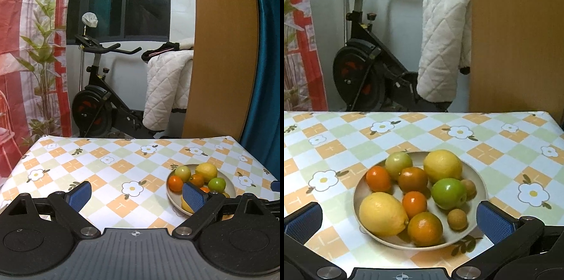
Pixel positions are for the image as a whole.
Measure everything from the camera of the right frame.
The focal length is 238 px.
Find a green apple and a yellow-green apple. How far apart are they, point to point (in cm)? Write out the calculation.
Green apple: pixel (448, 193), depth: about 31.2 cm
Yellow-green apple: pixel (399, 163), depth: about 37.2 cm
Gap across the image: about 7.7 cm
Depth gap = 37.2 - 31.2 = 6.0 cm
Distance = sqrt(gap across the image^2 + depth gap^2) = sqrt(7.7^2 + 6.0^2) = 9.8 cm
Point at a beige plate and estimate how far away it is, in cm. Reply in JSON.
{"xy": [480, 183], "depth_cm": 34.4}
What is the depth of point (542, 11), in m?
0.453
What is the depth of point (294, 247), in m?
0.067
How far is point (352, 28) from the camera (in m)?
1.268
